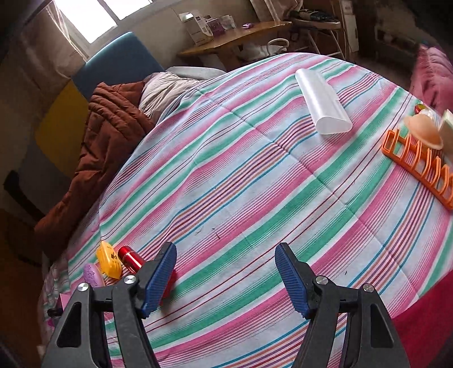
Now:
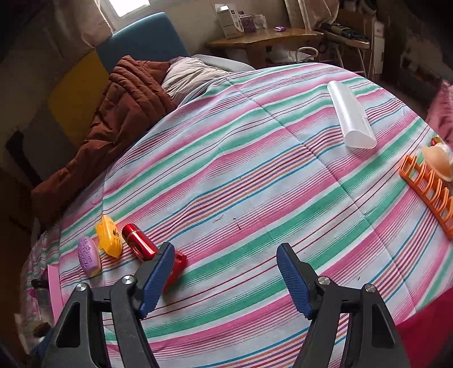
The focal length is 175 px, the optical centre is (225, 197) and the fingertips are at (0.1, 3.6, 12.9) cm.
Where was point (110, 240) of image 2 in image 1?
[109, 263]
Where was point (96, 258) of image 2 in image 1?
[100, 281]
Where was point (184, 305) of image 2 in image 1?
[179, 315]
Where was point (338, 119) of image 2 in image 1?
[308, 108]
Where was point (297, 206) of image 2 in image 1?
[272, 207]
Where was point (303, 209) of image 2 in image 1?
[279, 209]
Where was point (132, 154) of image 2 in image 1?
[119, 180]
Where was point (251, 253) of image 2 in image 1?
[231, 260]
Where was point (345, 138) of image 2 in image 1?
[317, 126]
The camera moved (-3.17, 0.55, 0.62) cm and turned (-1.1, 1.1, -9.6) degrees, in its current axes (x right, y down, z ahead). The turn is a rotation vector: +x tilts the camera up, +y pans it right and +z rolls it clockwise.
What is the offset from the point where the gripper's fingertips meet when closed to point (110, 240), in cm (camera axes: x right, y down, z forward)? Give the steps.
Match in image 1: (109, 263)
Lens distortion: too large to triangulate
Depth by eye ≈ 19.1 cm
Right of the camera ≈ -15.4 cm
Down from the camera ≈ 5.7 cm
From the fingertips = (right, down, depth) − fingertips = (-15.4, 5.7, 19.1) − (0.1, 3.6, 12.9) = (-15.5, 2.1, 6.2) cm
If I closed now, would that point be between the fingertips? no
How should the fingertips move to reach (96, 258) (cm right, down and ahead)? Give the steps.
Match in image 1: (100, 281)
Lens distortion: too large to triangulate
Depth by eye ≈ 19.5 cm
Right of the camera ≈ -19.2 cm
Down from the camera ≈ 9.1 cm
From the fingertips = (right, down, depth) − fingertips = (-19.2, 9.1, 19.5) − (0.1, 3.6, 12.9) = (-19.3, 5.5, 6.6) cm
If I closed now, would that point be between the fingertips? no
